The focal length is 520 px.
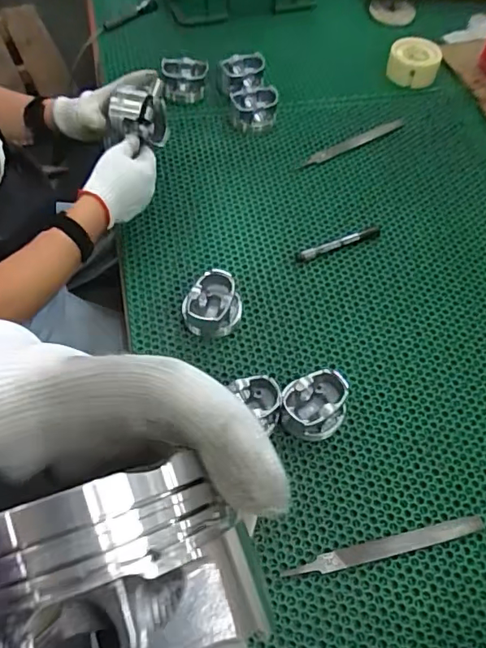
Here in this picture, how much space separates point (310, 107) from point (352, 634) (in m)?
0.864

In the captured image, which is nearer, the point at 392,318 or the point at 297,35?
the point at 392,318

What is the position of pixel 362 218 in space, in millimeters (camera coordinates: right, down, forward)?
(189, -163, 839)

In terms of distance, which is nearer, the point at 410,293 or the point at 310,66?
the point at 410,293

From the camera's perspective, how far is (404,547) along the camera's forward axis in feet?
1.808

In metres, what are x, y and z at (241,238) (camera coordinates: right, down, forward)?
(-0.002, -0.131, 0.833)

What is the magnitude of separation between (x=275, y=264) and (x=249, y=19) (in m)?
0.604

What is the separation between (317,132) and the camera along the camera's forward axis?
96.5 centimetres

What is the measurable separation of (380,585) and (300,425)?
19.4cm

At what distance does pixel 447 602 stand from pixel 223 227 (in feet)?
2.003

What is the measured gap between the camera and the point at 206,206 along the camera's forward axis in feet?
2.834

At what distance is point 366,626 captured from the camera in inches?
19.96

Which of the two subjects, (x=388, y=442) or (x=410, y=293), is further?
(x=410, y=293)

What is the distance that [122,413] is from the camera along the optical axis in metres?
0.133

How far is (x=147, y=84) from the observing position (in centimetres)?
77.6

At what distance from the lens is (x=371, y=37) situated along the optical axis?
1118mm

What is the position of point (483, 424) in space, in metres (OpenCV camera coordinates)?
(0.305, 0.130, 0.643)

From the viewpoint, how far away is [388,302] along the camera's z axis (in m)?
0.758

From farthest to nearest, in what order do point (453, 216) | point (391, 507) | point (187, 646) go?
point (453, 216) > point (391, 507) > point (187, 646)

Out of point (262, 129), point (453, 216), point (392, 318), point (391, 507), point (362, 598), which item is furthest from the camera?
point (262, 129)

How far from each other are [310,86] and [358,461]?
731 mm

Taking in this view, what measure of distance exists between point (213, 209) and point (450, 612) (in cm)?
65.6

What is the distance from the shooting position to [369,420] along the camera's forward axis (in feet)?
2.118
